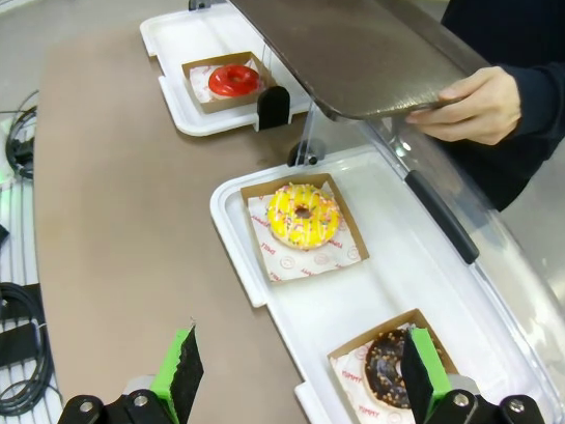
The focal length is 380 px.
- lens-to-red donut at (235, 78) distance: 63.4 centimetres
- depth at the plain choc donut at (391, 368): 36.2 centimetres
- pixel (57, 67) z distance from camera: 69.5 centimetres
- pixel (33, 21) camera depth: 254.2 centimetres
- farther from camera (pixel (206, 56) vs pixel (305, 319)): pixel (206, 56)
